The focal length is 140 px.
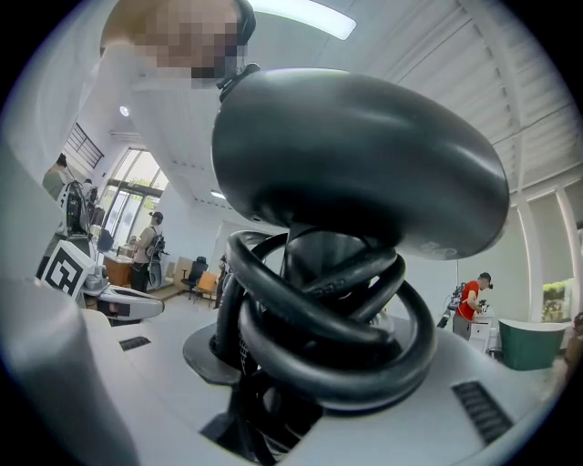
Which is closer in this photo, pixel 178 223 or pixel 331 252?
pixel 331 252

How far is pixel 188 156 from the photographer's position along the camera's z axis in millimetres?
2037

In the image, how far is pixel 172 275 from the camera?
344.9 cm

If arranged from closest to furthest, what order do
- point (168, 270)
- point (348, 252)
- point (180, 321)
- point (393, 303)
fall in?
point (348, 252) < point (180, 321) < point (393, 303) < point (168, 270)

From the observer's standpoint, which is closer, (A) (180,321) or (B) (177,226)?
(A) (180,321)

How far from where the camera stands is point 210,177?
8.226ft

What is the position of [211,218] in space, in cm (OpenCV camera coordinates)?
(-267.6, -52.8, 415.4)

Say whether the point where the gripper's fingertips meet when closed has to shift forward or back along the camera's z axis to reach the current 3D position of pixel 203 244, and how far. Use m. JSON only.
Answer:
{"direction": "forward", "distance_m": 3.866}

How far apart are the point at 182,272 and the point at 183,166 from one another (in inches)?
116.75

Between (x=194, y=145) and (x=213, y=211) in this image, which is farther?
(x=213, y=211)

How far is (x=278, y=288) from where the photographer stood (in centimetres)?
8.4

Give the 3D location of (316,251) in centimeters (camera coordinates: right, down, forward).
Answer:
(2.0, 1.4, 11.2)

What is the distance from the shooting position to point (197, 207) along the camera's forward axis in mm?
4015

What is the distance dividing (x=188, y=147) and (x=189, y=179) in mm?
1268

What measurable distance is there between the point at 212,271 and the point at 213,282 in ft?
3.03

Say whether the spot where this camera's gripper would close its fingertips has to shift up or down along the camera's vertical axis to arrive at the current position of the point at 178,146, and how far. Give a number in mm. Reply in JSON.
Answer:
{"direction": "up", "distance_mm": 1639}

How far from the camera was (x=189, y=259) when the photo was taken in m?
3.59

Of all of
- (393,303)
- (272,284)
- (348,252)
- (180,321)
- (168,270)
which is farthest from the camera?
(168,270)

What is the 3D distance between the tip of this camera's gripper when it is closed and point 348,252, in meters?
0.07

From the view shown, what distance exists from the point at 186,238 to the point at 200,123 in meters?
3.62

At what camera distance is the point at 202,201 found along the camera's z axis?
4013 mm

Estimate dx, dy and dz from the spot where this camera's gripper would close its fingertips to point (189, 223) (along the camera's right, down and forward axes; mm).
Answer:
(-3354, -427, 3779)

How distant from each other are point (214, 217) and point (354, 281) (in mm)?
4906

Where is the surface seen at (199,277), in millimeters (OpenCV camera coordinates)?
(-2694, 1229, 3467)

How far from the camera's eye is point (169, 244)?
11.695 ft

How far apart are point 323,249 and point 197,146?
9.229 feet

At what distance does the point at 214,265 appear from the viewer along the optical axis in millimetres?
4039
